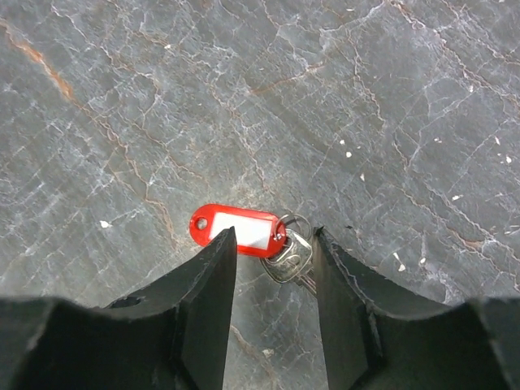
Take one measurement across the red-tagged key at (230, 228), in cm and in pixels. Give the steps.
Physical size ~ 4.9 cm
Opposite edges: (190, 221), (285, 239)
Size in the image = sqrt((285 - 190)**2 + (239 - 221)**2) = 97 px
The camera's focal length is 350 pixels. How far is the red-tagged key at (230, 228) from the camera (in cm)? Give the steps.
Distance = focal length * physical size / size in the image = 350 * 4.9 / 97 = 17.7 cm
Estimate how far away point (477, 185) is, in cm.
16.9
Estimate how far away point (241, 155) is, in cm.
18.4
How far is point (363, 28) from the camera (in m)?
0.192
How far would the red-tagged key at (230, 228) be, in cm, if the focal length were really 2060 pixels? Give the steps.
Distance = focal length * physical size / size in the image = 2060 * 4.9 / 97 = 104.1 cm
